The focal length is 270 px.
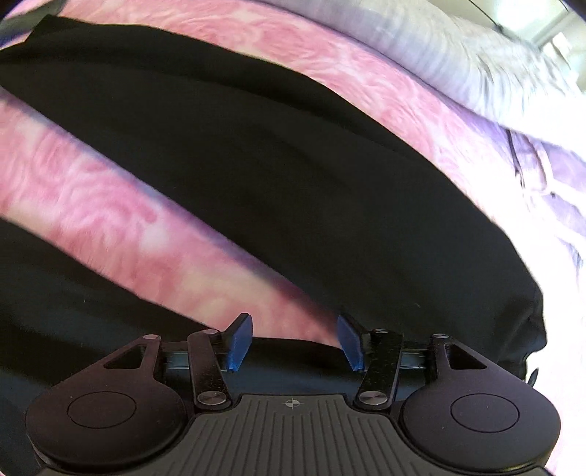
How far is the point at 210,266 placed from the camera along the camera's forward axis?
0.181 m

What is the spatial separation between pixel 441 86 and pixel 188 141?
1.509 ft

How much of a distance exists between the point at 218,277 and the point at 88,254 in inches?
3.87

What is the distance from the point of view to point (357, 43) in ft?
1.124

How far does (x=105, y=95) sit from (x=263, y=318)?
0.249 m

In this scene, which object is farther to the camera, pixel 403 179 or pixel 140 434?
pixel 403 179

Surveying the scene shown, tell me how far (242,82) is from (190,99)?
7.2 centimetres

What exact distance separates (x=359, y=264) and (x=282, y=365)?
0.087 metres

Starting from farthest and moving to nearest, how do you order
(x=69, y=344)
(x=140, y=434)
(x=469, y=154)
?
1. (x=469, y=154)
2. (x=69, y=344)
3. (x=140, y=434)

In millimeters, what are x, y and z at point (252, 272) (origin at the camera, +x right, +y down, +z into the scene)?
(-23, 10, 188)

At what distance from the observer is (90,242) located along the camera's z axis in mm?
159

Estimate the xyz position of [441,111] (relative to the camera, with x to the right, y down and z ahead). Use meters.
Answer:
(0.265, -0.248, 0.355)

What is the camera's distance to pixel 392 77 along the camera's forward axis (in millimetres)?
338

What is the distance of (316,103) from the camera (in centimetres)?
24.0

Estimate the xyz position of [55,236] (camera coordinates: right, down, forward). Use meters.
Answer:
(-0.174, -0.017, 0.150)

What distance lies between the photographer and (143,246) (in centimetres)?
17.1

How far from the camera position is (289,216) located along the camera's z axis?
7.67 inches

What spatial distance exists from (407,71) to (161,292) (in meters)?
0.501

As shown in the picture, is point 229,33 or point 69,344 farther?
point 229,33

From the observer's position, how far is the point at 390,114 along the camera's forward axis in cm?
30.1

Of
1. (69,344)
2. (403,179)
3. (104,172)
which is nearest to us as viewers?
(69,344)

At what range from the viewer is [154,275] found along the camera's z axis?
168mm

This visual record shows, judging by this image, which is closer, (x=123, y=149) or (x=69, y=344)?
(x=69, y=344)
